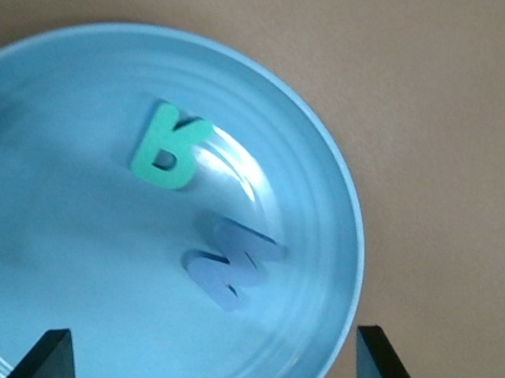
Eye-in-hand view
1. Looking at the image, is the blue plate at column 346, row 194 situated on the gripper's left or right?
Right
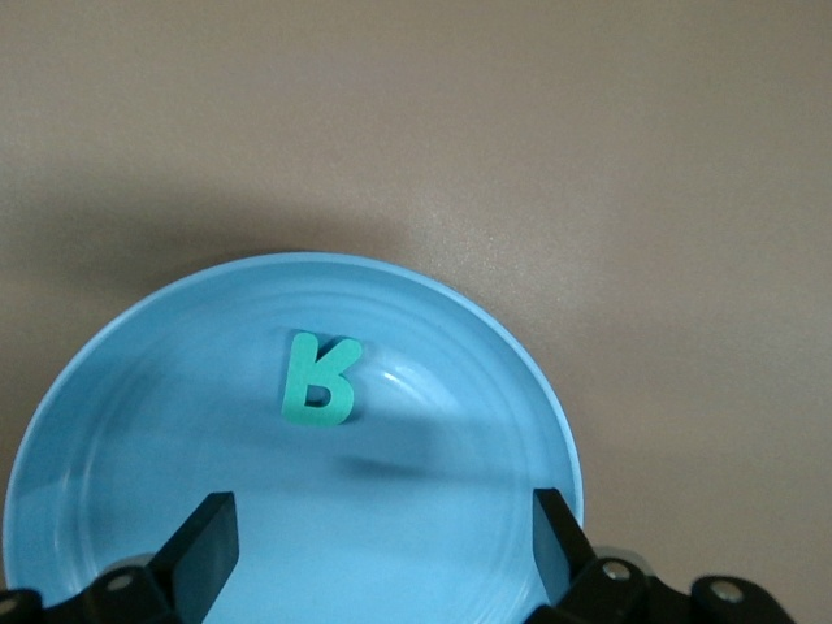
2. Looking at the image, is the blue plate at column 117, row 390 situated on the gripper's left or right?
Left
